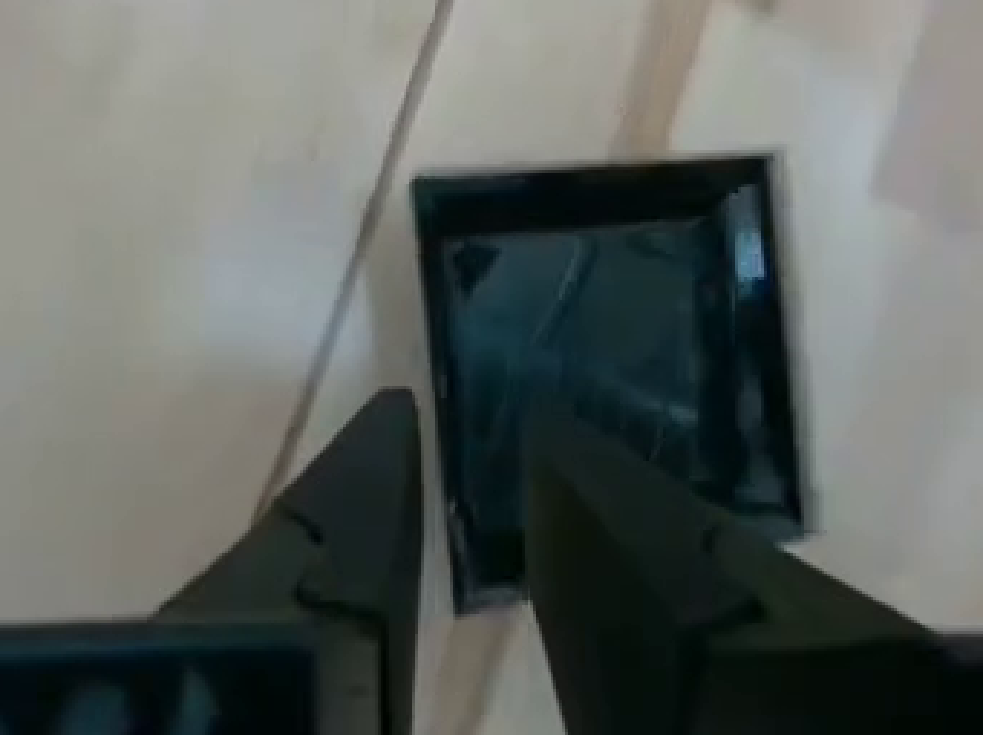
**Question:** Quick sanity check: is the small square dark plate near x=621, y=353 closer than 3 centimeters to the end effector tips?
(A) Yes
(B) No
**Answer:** (B) No

